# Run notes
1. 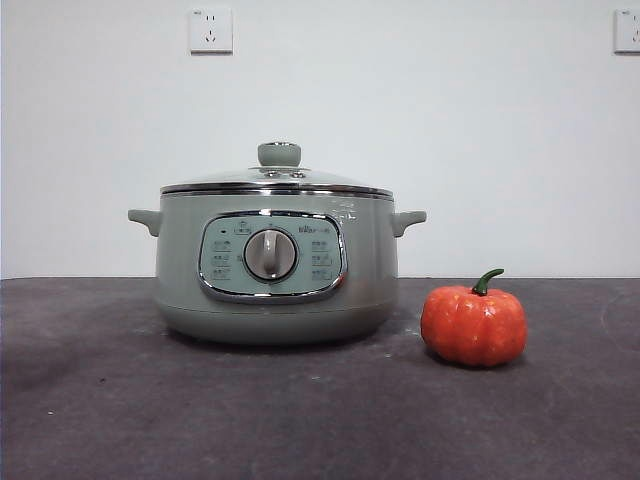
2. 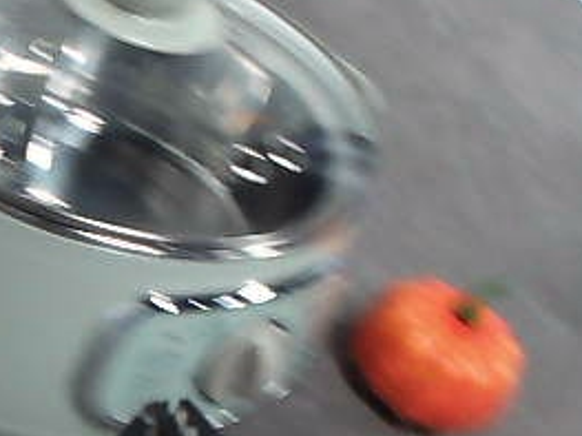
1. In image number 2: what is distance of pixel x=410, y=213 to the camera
691 mm
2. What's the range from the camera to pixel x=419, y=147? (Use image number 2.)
767 mm
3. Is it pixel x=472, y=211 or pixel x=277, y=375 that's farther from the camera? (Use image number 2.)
pixel x=472, y=211
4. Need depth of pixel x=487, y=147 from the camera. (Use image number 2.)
806 mm
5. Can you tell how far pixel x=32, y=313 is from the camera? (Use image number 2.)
350 mm
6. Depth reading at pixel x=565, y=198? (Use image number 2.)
786 mm
